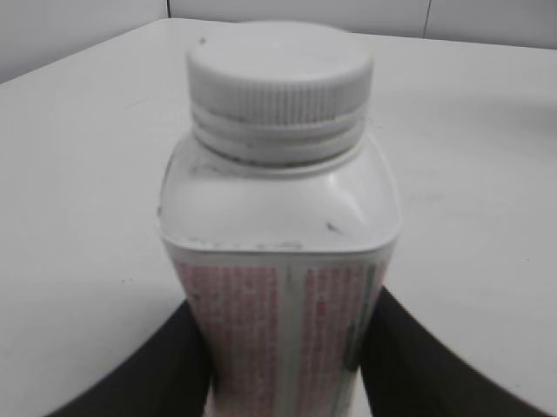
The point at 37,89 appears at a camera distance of 45 centimeters.
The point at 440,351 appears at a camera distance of 9 centimeters.
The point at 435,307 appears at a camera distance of 19 centimeters.
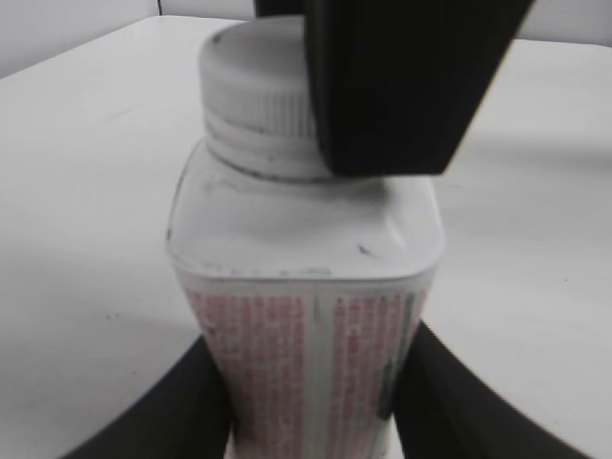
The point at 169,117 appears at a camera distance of 39 centimeters.
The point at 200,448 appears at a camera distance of 9 centimeters.
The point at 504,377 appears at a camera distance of 18 centimeters.
